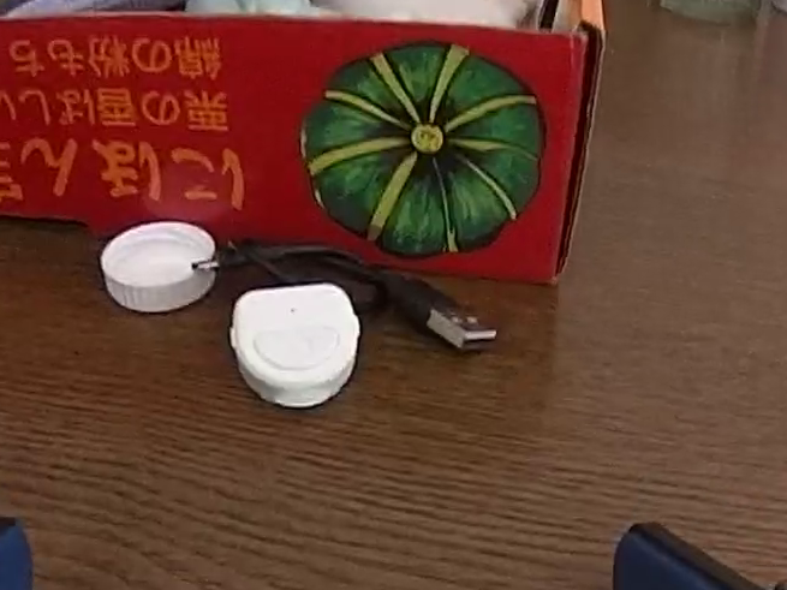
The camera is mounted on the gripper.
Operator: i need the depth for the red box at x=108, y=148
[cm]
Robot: It's about 23.3 cm away.
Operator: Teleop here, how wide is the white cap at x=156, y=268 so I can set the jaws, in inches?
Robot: Maybe 1.2 in.
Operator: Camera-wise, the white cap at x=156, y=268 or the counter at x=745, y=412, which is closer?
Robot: Pretty sure it's the counter.
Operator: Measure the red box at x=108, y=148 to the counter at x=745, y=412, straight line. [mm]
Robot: Around 176 mm.
